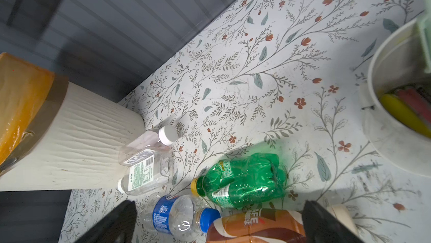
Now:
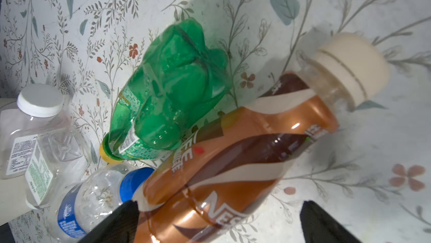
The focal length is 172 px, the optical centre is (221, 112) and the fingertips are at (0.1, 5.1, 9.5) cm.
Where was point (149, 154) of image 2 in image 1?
[225, 205]
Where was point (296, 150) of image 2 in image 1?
out of view
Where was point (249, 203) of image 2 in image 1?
out of view
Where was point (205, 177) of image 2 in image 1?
[261, 236]
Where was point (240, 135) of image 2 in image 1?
[283, 225]
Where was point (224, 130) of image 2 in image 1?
[276, 218]
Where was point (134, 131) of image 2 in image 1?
[227, 190]
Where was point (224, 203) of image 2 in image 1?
out of view
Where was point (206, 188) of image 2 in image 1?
[260, 241]
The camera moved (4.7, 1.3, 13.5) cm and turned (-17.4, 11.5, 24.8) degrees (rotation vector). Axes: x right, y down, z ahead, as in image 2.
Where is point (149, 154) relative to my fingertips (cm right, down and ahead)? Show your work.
In image 1: (225, 205)
Lens distortion: small
Corrected for the turn = (225, 205) rotated by (17.4, -11.5, -24.8) degrees = (217, 145)
Parallax in x = 217 − 149 = 68 px
Pixels from centre = 217 − 221 = -4 px
Depth = (focal length × move right − pixels from centre × move ahead) ÷ parallax = (172 × 4.7 − (-4) × 13.5) ÷ 68 = (808.4 − (-54)) ÷ 68 = 862.4 ÷ 68 = 12.7 cm
Right of the camera ≈ -5.3 cm
Down from the camera ≈ 2.9 cm
From the fingertips = (right, down, depth) − fingertips = (-5.3, 2.9, 12.7) − (0.1, 5.1, 9.5) = (-5.4, -2.2, 3.2) cm
Between the fingers? no
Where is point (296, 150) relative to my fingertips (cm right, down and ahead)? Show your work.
In image 1: out of view, so can't triangulate
Depth ≈ 8.1 cm
Right of the camera = (x − centre x) × depth ÷ focal length = (296 − 221) × 8.1 ÷ 172 = 3.5 cm
Down from the camera = (y − centre y) × depth ÷ focal length = (150 − 112) × 8.1 ÷ 172 = 1.8 cm
From the fingertips = (right, down, depth) − fingertips = (3.5, 1.8, 8.1) − (0.1, 5.1, 9.5) = (3.4, -3.3, -1.4) cm
Between the fingers? no
